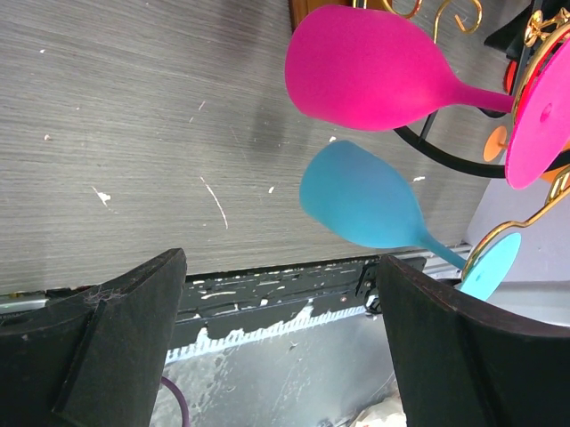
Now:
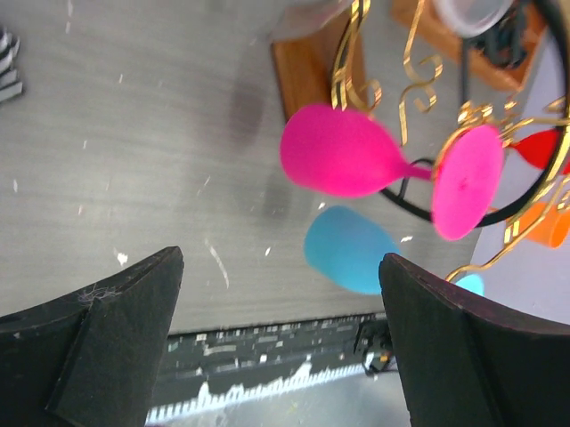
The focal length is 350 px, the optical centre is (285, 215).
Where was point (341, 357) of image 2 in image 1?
[343, 299]
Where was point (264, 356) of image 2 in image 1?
[264, 300]
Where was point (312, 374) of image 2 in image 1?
[313, 316]
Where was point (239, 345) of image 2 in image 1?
[238, 288]
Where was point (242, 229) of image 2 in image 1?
[242, 165]
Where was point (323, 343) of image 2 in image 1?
[326, 286]
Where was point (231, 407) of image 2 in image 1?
[230, 350]
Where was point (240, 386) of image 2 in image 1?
[240, 329]
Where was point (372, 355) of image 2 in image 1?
[374, 297]
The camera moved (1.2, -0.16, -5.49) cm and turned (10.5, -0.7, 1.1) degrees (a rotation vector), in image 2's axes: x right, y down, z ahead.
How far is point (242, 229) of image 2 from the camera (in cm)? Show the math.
Same point in image 1: (242, 165)
Lens distortion: small
Corrected for the turn = (242, 165) rotated by (-10.5, 0.7, -1.1) degrees = (246, 230)
Shift in x = 246 - 242 = 4 px, too small to triangulate
Estimated depth ≈ 46.0 cm
